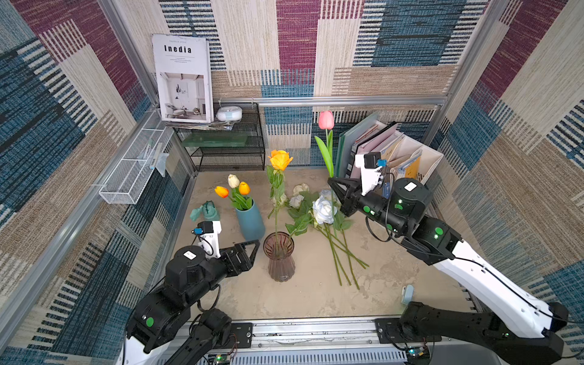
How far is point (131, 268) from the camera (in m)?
0.795
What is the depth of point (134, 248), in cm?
81.4
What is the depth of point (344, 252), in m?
0.929
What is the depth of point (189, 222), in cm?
103.1
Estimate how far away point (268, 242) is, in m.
0.745
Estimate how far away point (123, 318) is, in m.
0.760
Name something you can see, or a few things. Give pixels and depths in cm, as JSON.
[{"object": "yellow orange tulip", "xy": [244, 188], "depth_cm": 72.2}, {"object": "orange red tulip", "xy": [223, 192], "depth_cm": 74.3}, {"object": "white tulip", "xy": [233, 181], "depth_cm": 74.6}]
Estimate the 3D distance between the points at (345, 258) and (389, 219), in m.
0.481
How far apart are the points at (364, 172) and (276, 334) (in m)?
0.617
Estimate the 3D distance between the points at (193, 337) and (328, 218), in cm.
47.5
